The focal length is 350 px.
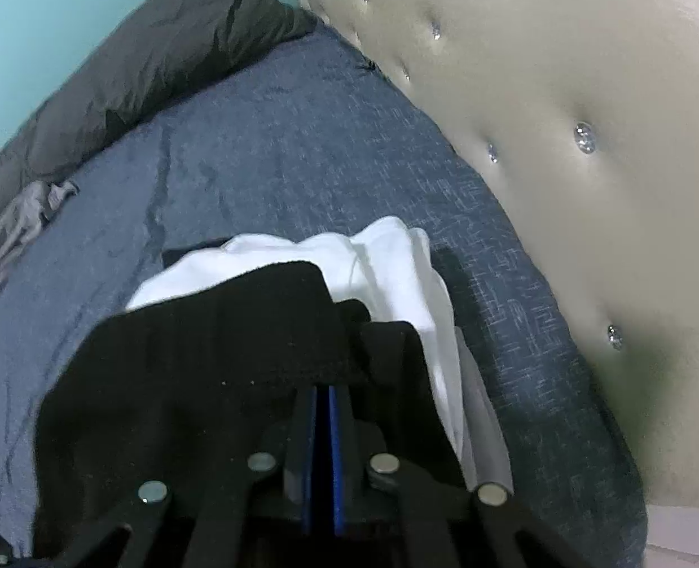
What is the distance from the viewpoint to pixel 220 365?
131 millimetres

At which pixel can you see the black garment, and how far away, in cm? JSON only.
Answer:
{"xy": [210, 371], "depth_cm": 13.1}

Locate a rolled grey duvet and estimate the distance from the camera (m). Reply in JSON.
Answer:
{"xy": [128, 77], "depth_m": 0.566}

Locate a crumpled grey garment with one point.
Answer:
(8, 240)

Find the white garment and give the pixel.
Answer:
(379, 269)

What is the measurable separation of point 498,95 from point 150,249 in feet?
1.577

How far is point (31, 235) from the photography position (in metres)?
0.595

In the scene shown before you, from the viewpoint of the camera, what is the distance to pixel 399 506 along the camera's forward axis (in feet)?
0.202

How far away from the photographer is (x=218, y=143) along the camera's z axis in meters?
0.534

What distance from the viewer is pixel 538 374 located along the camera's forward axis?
0.237 metres

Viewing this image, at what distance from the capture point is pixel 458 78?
0.281 m

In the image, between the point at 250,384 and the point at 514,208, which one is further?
the point at 514,208

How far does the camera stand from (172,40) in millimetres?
538

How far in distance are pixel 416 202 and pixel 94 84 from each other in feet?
2.688

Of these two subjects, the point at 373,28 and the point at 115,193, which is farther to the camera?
the point at 115,193

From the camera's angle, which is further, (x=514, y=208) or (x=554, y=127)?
(x=514, y=208)

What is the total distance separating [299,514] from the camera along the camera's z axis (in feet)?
0.198

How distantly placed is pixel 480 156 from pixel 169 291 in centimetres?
31.4

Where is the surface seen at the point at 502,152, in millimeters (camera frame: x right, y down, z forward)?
(137, -118, 272)

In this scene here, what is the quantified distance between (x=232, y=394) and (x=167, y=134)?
69.0 cm

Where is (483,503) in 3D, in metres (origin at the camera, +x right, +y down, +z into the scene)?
(0.030, 0.047, 0.060)
